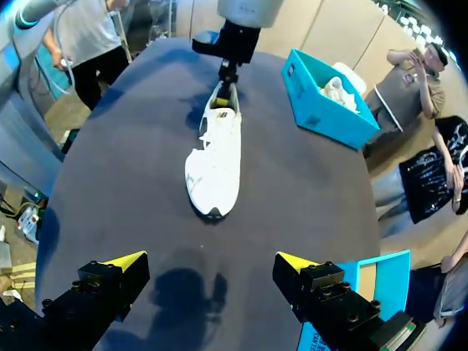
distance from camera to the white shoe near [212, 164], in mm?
About 303 mm.

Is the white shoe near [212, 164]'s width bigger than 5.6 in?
No.

